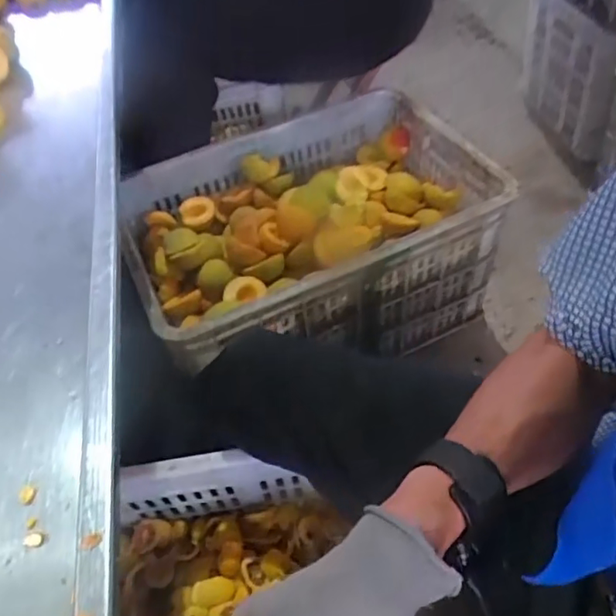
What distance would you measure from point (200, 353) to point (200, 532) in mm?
211

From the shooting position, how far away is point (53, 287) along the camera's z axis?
58.2 cm

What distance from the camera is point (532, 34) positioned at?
1.248 meters

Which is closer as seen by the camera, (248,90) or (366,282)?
(366,282)

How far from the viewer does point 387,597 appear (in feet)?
0.808

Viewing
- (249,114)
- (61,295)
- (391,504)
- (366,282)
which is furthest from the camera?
(249,114)

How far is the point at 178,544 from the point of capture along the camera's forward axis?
0.608 meters

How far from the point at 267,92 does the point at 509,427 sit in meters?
0.892

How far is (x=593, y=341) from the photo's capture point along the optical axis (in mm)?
338

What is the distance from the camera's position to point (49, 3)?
103.0 centimetres

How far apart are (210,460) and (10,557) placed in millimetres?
191

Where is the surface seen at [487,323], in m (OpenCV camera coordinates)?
(0.317, 0.028, 0.960)

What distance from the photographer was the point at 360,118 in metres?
1.000

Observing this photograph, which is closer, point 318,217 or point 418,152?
point 318,217

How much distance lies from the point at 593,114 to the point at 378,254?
771 millimetres

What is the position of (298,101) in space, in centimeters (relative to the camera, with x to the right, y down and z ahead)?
(-2.1, -44.8, 118.5)

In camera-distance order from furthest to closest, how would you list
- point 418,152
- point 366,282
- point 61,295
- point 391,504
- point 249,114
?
point 249,114
point 418,152
point 366,282
point 61,295
point 391,504

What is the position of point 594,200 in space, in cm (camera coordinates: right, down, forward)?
(17.2, -6.4, 32.8)

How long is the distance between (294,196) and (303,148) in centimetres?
19.8

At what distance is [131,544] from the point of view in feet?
2.020

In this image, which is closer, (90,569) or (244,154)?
(90,569)

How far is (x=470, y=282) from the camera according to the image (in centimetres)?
87.7

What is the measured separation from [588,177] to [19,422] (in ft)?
3.918
